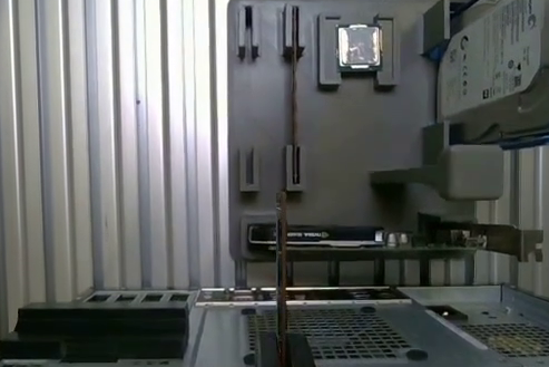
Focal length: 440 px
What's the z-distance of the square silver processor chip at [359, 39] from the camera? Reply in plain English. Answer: The square silver processor chip at [359, 39] sits 34.4 centimetres from the camera.
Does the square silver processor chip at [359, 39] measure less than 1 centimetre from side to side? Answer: No
